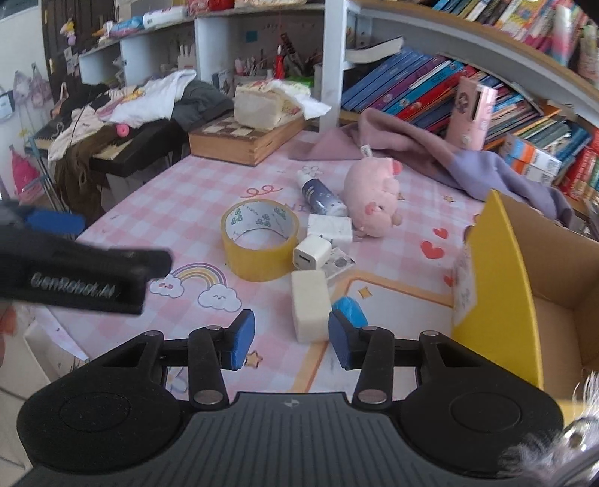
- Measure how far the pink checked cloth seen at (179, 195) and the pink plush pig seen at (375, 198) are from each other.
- ~28.1 cm.
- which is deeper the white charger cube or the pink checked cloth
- The pink checked cloth.
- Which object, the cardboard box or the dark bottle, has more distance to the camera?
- The dark bottle.
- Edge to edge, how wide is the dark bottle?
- ~3.6 cm.
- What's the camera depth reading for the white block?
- ~21.7 cm.
